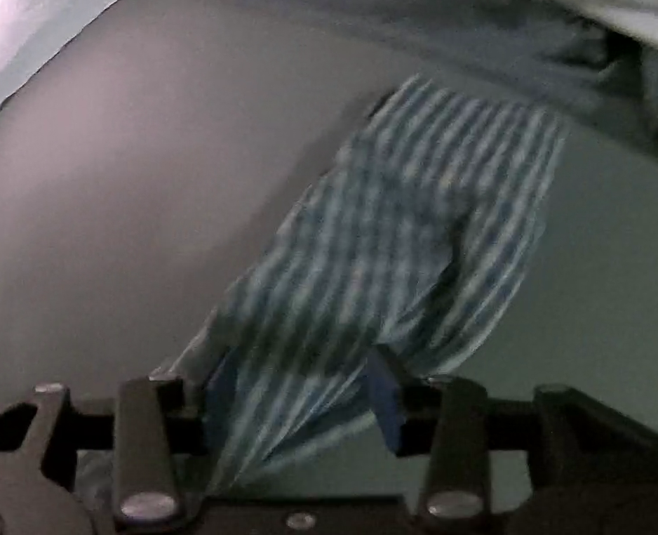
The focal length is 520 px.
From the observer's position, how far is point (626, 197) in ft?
0.732

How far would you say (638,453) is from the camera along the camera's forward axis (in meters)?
0.065

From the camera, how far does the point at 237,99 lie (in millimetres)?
353

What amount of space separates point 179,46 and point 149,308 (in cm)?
24.9

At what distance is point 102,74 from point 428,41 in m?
0.307

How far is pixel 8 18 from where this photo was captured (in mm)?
405

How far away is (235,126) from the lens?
1.115 feet

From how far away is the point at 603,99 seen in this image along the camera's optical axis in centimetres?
23.8

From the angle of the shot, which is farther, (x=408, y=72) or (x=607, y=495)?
(x=408, y=72)

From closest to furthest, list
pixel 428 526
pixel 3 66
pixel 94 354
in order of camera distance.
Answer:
pixel 428 526, pixel 94 354, pixel 3 66

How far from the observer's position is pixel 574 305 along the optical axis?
213 millimetres

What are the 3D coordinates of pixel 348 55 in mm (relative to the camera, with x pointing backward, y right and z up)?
(-332, 14, 142)

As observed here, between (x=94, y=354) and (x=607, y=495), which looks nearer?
(x=607, y=495)

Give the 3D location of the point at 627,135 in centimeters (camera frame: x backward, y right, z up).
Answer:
(-23.0, 15.4, 6.5)

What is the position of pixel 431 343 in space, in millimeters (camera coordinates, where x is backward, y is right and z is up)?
(-195, 39, -29)

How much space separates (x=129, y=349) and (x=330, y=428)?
0.478 feet

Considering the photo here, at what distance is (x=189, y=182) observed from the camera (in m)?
0.328

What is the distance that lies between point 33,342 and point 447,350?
25.7 cm

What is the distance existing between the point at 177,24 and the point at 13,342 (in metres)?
0.310

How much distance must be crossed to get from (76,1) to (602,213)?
52.7 cm

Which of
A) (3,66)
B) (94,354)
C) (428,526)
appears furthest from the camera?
(3,66)

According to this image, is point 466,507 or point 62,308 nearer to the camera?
point 466,507

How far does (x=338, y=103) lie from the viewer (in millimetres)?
318
